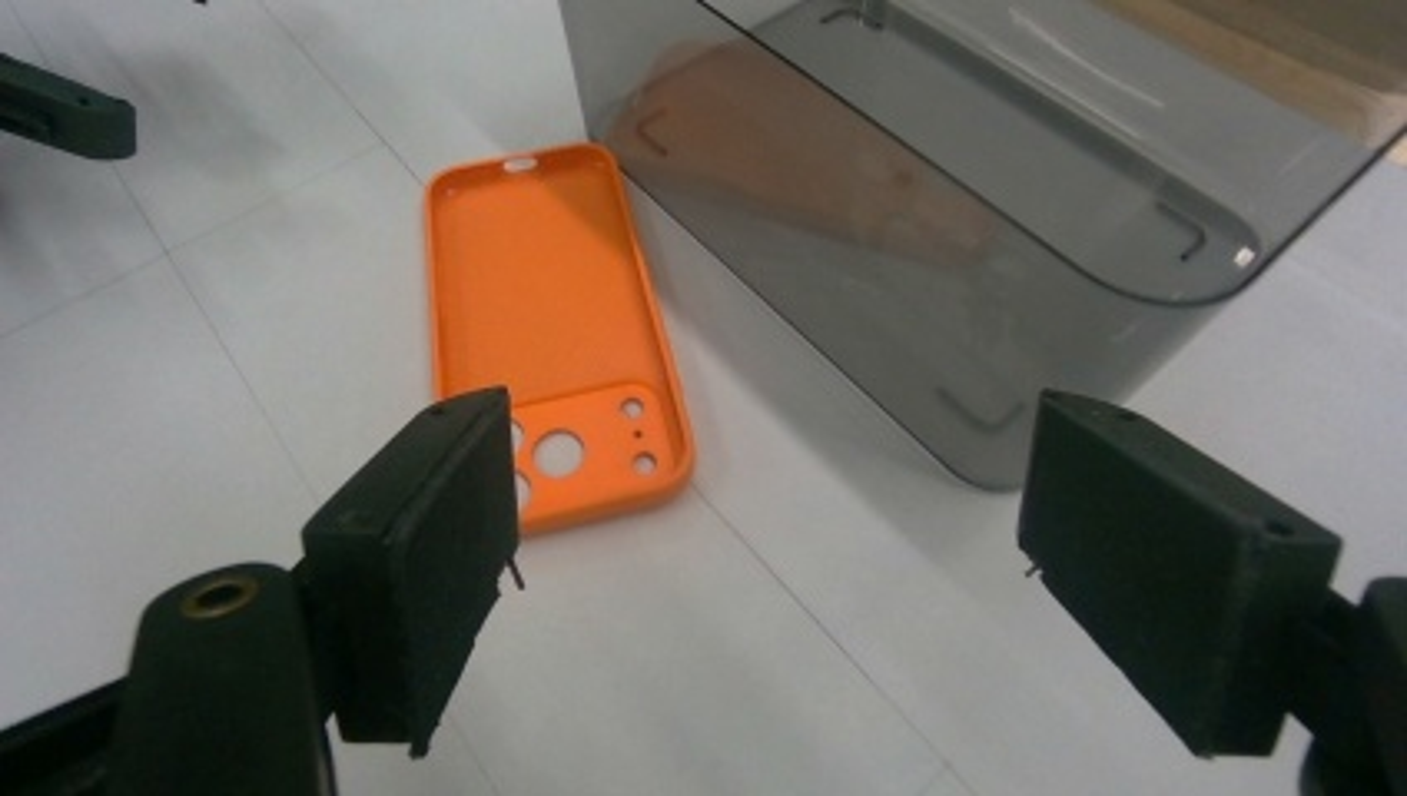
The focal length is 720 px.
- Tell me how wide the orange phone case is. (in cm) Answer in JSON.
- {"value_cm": 7.6}
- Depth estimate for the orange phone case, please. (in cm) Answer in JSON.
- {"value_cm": 25.0}
